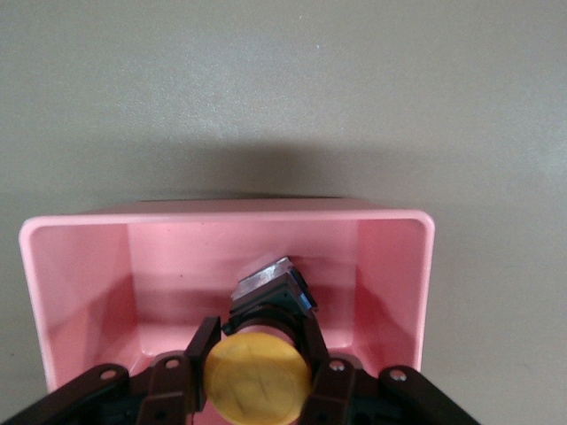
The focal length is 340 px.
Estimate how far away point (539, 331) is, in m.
0.219
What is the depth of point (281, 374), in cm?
11.7
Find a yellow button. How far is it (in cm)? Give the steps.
Position in the image: (257, 375)
Edges: (204, 378), (309, 378)
Apparent span = 309 - 204 = 105 px
True span ≈ 3.7 cm
Depth = focal length × true span / apparent span = 340 × 3.7 / 105 = 12.0 cm
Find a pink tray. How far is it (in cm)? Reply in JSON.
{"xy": [125, 279], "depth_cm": 18.0}
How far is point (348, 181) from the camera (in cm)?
18.9
